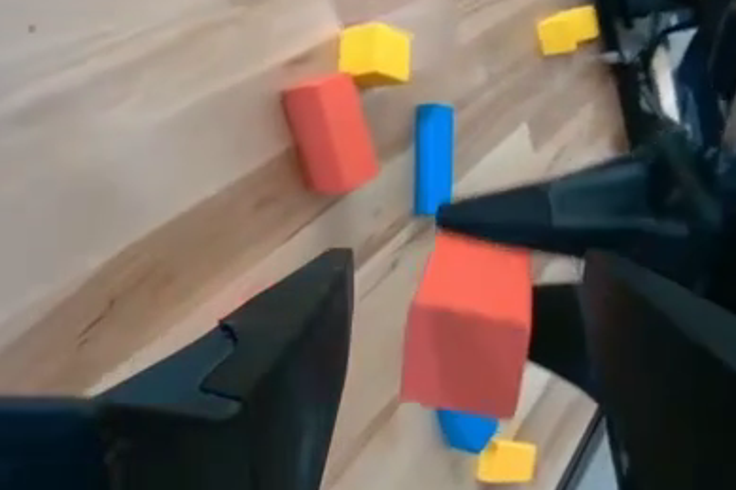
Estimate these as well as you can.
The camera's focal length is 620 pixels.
Prompt: For my lab report, what is the width of the red-orange block seen at (472, 303)?
A. 10 mm
B. 17 mm
C. 29 mm
D. 6 mm
Response: C

Prompt: For my lab report, what is the width of the small yellow block seen at (375, 46)?
A. 25 mm
B. 42 mm
Response: B

Prompt: Which is closer: the red-orange block seen at (472, 303), the small yellow block seen at (375, 46)?
A. the red-orange block
B. the small yellow block
Response: A

Prompt: Find the distance between the blue block seen at (434, 114) and the camera.
A. 421 mm
B. 197 mm
Response: A

